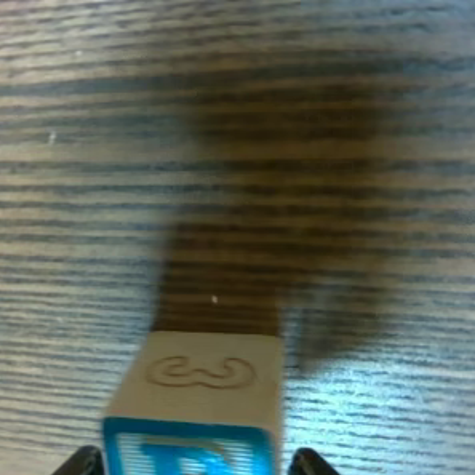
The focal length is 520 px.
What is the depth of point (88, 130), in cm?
9.9
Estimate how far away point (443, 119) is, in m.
0.086
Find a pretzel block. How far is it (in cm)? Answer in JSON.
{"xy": [192, 415], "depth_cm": 8.8}
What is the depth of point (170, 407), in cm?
9.1
